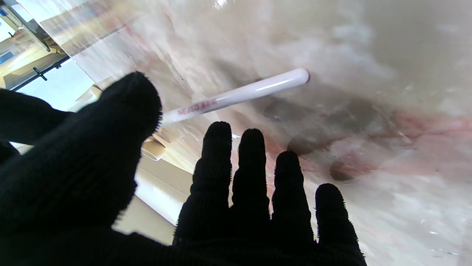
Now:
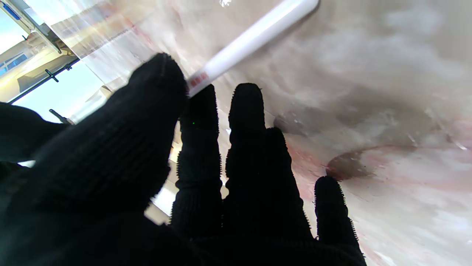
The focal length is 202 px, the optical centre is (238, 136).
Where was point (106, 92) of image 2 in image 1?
[96, 91]
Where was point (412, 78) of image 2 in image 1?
[359, 78]
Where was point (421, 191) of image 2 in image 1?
[380, 176]
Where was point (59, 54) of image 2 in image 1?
[47, 52]
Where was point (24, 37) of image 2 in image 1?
[10, 34]
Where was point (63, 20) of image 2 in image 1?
[53, 17]
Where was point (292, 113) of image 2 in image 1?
[271, 110]
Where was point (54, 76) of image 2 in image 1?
[43, 74]
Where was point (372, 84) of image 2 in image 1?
[331, 83]
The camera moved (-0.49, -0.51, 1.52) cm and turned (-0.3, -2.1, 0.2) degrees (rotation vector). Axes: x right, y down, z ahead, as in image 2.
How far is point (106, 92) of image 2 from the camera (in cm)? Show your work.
In image 1: (96, 91)
Lens distortion: small
With the camera's turn undone = (96, 91) rotated by (0.3, 2.1, -0.2) degrees = (106, 91)
Parallax in y = 91 - 92 = -1 px, too small to triangulate
Depth by eye ≈ 93.9 cm
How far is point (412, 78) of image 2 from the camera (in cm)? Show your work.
In image 1: (359, 78)
Lens distortion: small
With the camera's turn undone = (359, 78) rotated by (0.3, 2.1, -0.2) degrees = (369, 75)
Parallax in x = 369 - 412 = -43 px
Pixels from centre = 369 - 238 = 131 px
Depth = (focal length × move right - pixels from centre × move ahead) / parallax = (202 × (-0.49) - 131 × 1.52) / (-43) = (-98.98 - 199.12) / (-43) = -298.1 / (-43) = 6.9 cm
